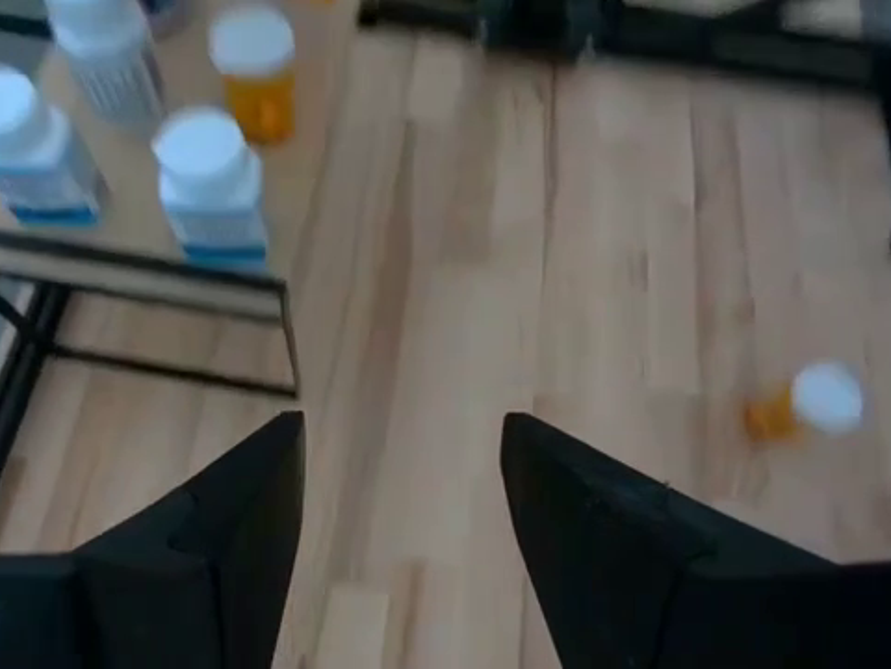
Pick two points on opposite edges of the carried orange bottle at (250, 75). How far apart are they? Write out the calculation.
True size ≈ 3.8 cm
Edge pixels: (221, 75), (292, 75)
Size in the image = 292 − 221 = 71 px
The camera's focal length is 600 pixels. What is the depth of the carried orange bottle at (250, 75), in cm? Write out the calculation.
Depth = focal length × true size / size in the image = 600 × 3.8 / 71 = 32.1 cm
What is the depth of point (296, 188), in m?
0.365
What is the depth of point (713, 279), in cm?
52.6
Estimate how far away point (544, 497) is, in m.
0.088
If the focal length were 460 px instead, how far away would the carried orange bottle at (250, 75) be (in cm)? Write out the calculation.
Depth = focal length × true size / size in the image = 460 × 3.8 / 71 = 24.6 cm
